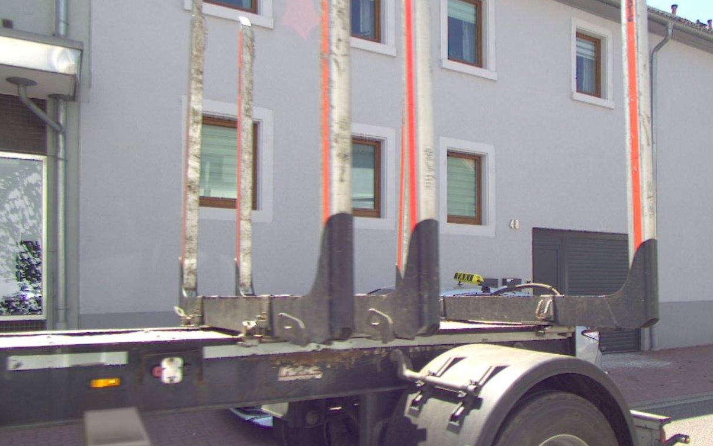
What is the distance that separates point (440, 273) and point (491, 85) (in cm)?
88

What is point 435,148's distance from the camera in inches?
95.0

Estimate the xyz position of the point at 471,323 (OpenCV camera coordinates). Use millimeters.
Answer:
(544, 454, 2688)

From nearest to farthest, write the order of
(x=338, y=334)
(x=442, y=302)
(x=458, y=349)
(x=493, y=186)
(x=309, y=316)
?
(x=442, y=302) < (x=493, y=186) < (x=338, y=334) < (x=458, y=349) < (x=309, y=316)

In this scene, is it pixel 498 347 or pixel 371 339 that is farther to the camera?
pixel 498 347

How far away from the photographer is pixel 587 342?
10.3 ft

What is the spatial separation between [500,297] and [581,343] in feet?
2.92

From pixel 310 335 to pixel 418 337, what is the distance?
54 centimetres

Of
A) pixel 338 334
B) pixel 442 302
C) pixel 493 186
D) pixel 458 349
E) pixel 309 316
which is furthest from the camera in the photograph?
pixel 309 316

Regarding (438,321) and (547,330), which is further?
(547,330)

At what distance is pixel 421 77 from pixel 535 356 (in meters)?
1.79

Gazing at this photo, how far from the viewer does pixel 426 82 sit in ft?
8.14

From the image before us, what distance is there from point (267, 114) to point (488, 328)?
253 cm

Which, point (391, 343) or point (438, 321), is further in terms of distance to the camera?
point (391, 343)

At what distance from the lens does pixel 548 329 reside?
3.67 m

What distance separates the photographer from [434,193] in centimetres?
235

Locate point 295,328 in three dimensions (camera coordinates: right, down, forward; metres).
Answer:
(-0.32, 0.53, 3.05)

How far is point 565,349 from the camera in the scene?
3325 millimetres

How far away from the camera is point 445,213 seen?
237cm

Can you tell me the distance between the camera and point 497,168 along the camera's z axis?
2.61 metres

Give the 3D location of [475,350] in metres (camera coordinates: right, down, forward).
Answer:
(0.67, 0.69, 3.22)

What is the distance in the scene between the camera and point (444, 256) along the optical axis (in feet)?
7.75

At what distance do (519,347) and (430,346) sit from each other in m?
0.57
